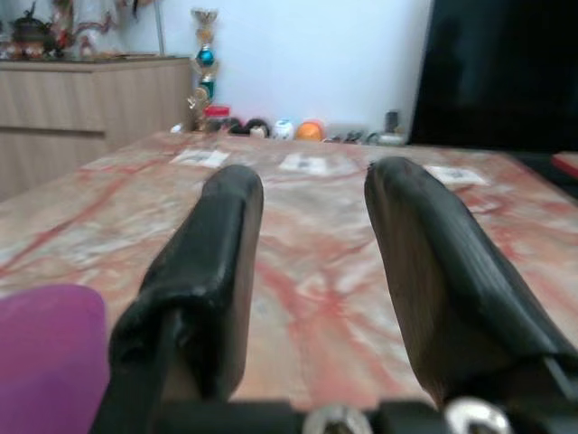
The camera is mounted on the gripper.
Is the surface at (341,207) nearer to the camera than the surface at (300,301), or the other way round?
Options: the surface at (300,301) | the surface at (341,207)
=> the surface at (300,301)
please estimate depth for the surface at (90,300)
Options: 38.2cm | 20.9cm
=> 20.9cm
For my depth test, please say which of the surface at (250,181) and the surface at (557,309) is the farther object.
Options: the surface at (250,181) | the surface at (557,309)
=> the surface at (557,309)
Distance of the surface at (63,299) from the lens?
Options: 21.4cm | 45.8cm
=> 21.4cm
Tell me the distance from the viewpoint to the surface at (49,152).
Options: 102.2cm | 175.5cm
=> 102.2cm
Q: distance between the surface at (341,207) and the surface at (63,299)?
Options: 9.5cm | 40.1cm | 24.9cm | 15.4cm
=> 40.1cm
